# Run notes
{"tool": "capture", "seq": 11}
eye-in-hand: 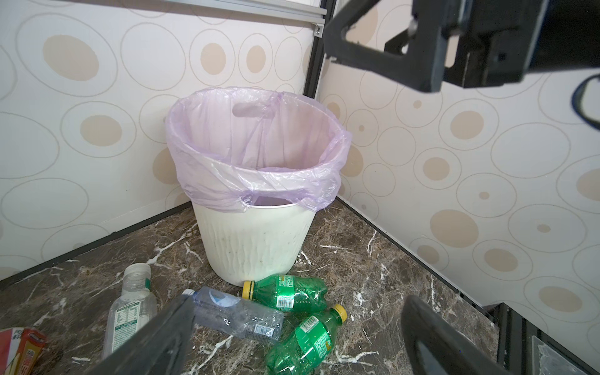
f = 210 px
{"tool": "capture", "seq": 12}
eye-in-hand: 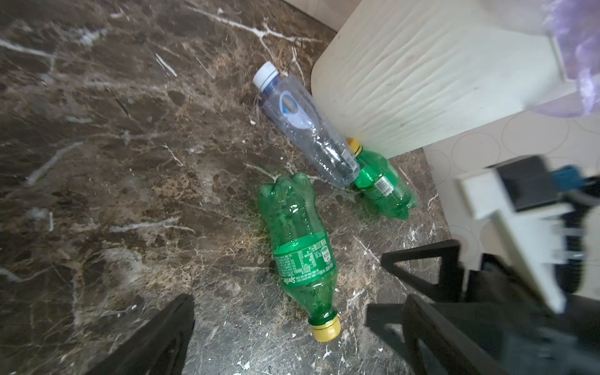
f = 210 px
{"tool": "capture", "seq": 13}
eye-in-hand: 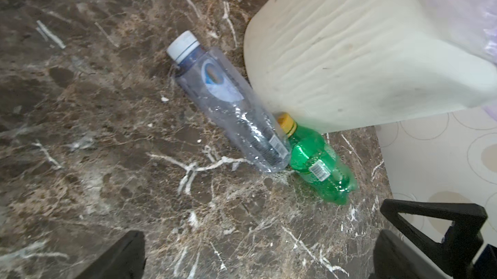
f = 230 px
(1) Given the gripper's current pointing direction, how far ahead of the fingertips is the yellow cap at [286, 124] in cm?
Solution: The yellow cap at [286, 124] is 20.5 centimetres ahead.
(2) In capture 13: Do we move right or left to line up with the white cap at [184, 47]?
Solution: Left, that's it.
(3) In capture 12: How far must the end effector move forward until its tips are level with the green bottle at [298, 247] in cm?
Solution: Around 9.2 centimetres forward.
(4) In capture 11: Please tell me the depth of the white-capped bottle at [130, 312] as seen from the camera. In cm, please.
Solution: The white-capped bottle at [130, 312] sits about 31.9 centimetres away.
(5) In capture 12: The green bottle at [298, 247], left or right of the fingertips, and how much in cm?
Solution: 0.3 centimetres right to line up with the green bottle at [298, 247].
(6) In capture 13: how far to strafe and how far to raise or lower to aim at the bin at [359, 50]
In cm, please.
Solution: 9.9 centimetres right and 3.9 centimetres up, roughly.
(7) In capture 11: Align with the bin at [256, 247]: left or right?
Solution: That's left.
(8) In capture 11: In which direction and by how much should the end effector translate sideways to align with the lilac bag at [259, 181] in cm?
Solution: Looks like 4.0 centimetres left.
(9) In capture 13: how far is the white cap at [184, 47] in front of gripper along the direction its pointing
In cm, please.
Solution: Roughly 17.7 centimetres.
